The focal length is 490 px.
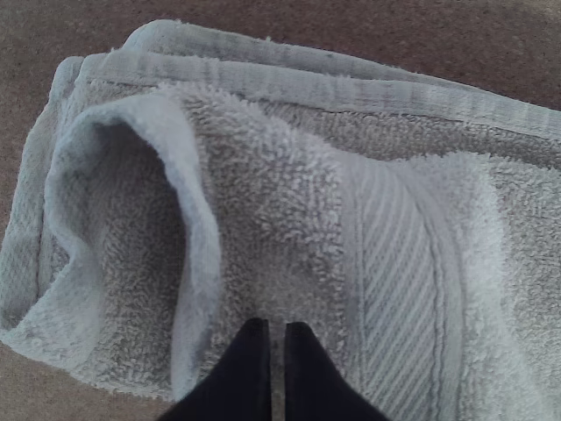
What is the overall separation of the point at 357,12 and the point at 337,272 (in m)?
0.089

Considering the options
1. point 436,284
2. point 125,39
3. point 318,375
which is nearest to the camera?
point 318,375

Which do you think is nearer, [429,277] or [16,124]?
[429,277]

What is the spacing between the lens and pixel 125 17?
0.147 meters

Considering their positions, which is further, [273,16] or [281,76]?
[273,16]

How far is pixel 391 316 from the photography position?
116 mm

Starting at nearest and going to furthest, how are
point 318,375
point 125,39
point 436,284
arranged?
point 318,375 → point 436,284 → point 125,39

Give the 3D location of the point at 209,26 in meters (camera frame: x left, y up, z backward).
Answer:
(0.026, 0.064, -0.146)

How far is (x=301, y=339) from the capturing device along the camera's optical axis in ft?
0.267

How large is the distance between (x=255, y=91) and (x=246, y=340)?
71 millimetres

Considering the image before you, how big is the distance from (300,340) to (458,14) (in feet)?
0.420

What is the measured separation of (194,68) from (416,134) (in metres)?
0.064

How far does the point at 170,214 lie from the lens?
4.79 inches

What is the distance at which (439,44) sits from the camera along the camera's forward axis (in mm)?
148

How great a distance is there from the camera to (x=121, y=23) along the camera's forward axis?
5.78 inches

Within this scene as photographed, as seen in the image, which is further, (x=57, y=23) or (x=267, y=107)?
(x=57, y=23)

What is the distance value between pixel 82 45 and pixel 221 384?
0.447 feet

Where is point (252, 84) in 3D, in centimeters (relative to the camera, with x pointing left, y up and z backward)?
(0.9, 3.7, -12.5)

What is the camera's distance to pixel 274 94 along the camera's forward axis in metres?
0.126

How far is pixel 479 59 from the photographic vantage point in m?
0.149

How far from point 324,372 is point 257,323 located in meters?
0.027

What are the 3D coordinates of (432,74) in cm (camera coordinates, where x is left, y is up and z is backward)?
(-4.9, 4.9, -14.9)

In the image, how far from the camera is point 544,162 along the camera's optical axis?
130mm
